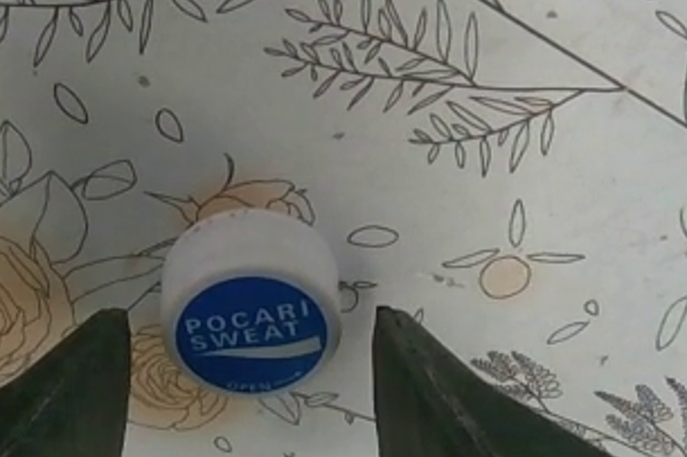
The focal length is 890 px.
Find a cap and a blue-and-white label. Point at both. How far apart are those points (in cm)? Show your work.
Cap: at (251, 273), depth ≈ 12.9 cm
Blue-and-white label: at (251, 334), depth ≈ 13.2 cm
Difference across the image ≈ 0.9 cm
Depth difference = 13.2 - 12.9 = 0.3 cm
Straight-line distance = √(difference across the image² + depth difference²) = √(0.9² + 0.3²) = 0.9 cm
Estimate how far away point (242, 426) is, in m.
0.175
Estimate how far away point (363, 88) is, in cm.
13.6
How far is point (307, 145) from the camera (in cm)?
14.1
